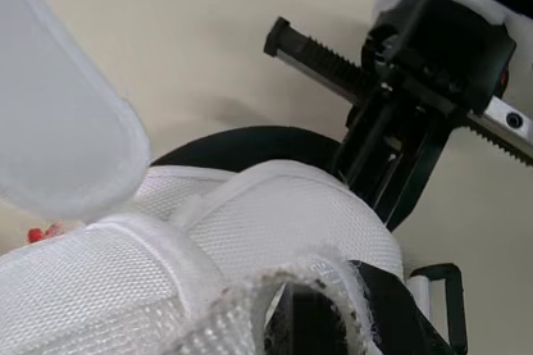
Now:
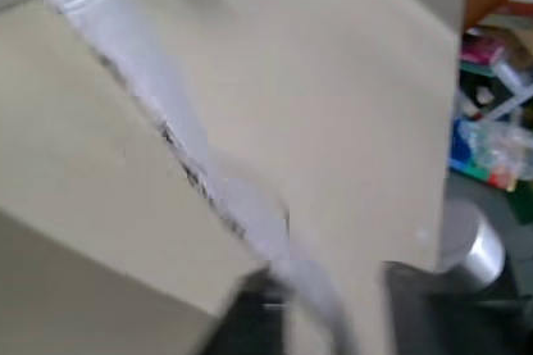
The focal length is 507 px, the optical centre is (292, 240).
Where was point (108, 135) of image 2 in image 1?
out of view
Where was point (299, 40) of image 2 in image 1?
[491, 259]
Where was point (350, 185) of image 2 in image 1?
out of view
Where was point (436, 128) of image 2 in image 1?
out of view
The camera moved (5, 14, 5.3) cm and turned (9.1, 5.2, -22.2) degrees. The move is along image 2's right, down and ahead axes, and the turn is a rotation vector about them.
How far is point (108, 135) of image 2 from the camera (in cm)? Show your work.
Same point in image 1: out of view, so can't triangulate
Depth by eye ≈ 11.4 cm
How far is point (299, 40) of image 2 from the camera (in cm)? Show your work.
Same point in image 1: (491, 259)
Lens distortion: small
With the camera's turn undone = (491, 259) rotated by (-9.1, -5.2, 22.2) degrees = (409, 403)
Disparity in y = 403 − 40 = 363 px
Pixels from centre = 403 − 240 = 163 px
Depth = (focal length × move down − pixels from centre × move ahead) ÷ disparity = (507 × 14 − 163 × 5.3) ÷ 363 = (7098 − 863.9) ÷ 363 = 6234.1 ÷ 363 = 17.2 cm
